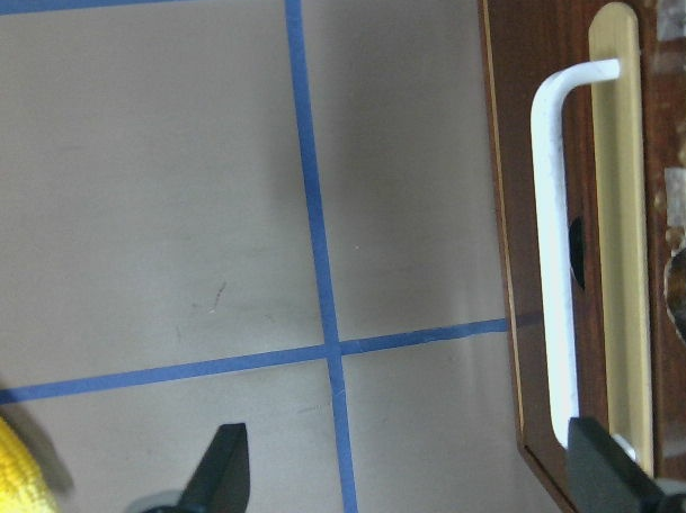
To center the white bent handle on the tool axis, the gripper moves 5.6 cm right and 10.2 cm up.
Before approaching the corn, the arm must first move 22.2 cm left and 11.0 cm down.
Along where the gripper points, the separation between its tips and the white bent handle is 4.8 cm.
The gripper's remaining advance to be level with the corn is 14.5 cm.
